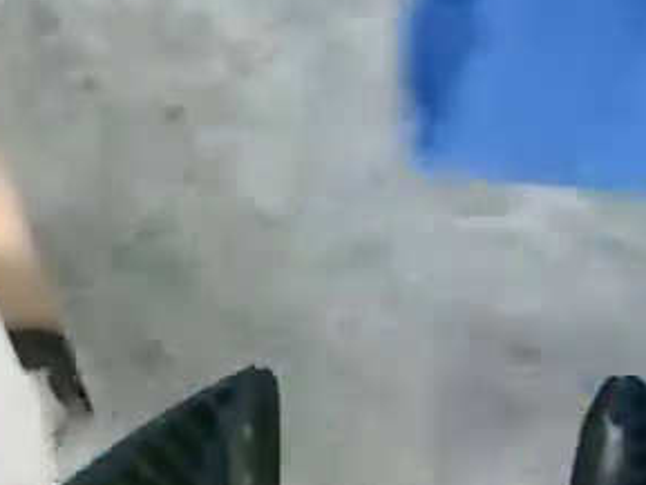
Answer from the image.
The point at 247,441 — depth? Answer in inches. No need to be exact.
5 in or so.
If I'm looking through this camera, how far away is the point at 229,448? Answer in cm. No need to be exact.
Close to 12 cm.
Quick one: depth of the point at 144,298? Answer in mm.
Approximately 179 mm.
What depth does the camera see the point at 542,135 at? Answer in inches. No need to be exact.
Somewhere near 6 in.
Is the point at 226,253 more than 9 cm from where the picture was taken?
Yes
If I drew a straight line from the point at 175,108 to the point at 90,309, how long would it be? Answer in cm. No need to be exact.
Around 4 cm, point to point.
